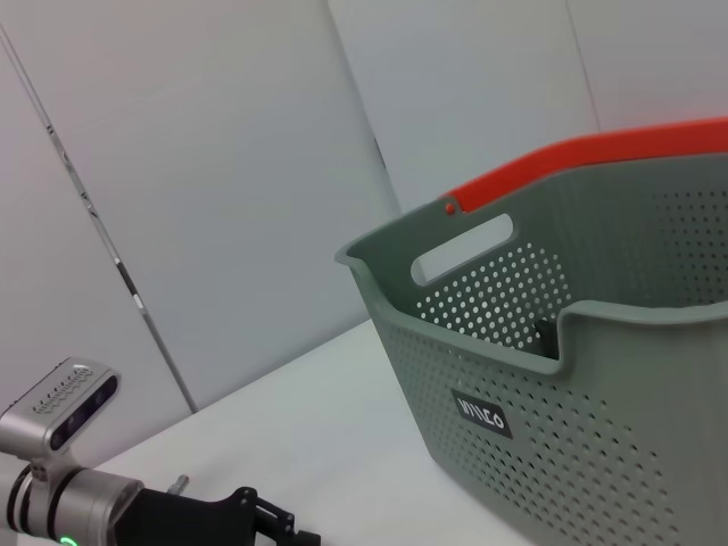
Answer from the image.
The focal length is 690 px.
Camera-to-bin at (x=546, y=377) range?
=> Its depth is about 33.6 cm.
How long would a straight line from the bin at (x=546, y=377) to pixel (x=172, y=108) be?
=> About 66.4 cm, straight-line.
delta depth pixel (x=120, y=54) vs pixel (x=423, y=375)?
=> 33.2 cm farther.
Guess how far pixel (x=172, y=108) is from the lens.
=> Roughly 85.3 cm from the viewpoint.
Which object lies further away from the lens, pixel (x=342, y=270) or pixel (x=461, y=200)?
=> Pixel (x=342, y=270) is more distant.
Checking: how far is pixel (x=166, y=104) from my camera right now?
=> 85.0 cm.
